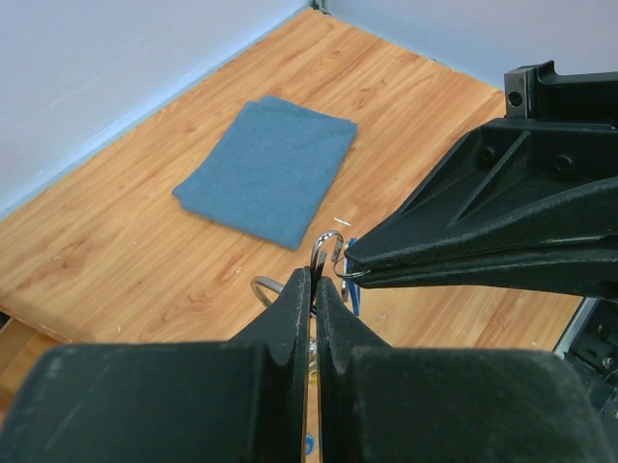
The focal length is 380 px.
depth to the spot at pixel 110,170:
613 millimeters
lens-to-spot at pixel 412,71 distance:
681 millimeters
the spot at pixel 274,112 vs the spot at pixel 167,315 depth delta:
146 millimeters
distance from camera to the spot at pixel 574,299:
449 millimeters
